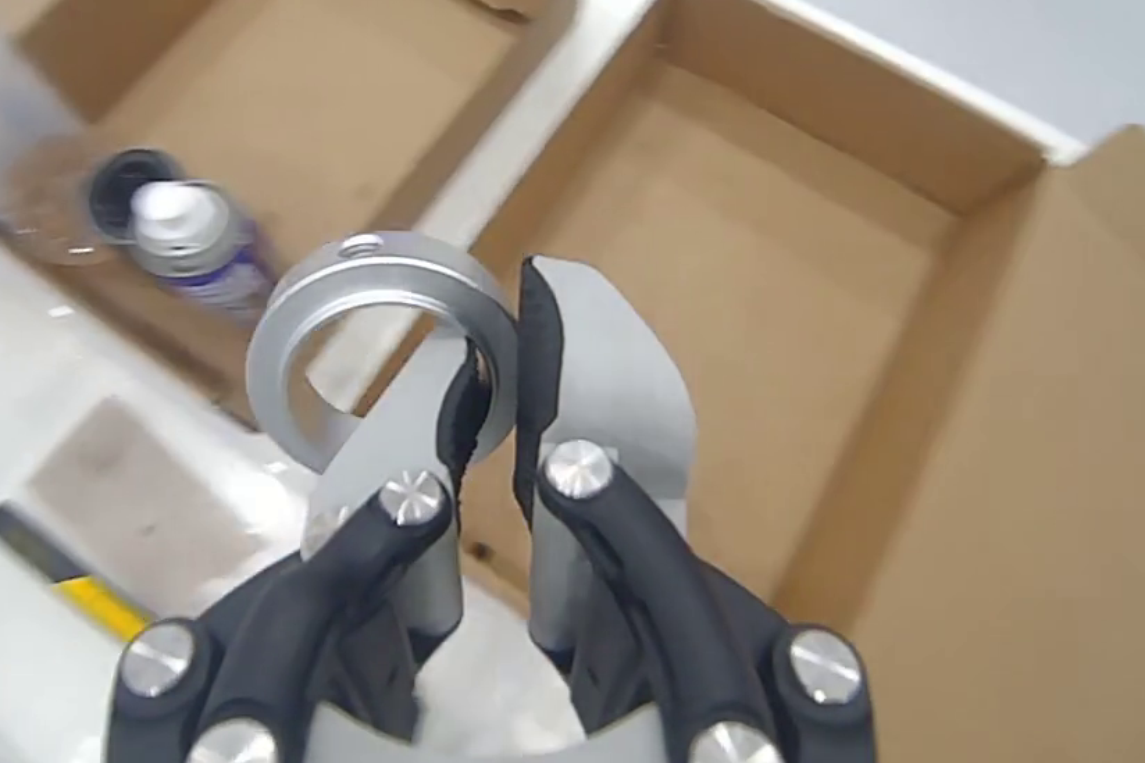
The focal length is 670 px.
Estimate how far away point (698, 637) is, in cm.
6.8
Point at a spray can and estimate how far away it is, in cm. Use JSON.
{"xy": [195, 243], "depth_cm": 25.8}
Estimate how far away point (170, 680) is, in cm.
6.7
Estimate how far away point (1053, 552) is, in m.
0.278
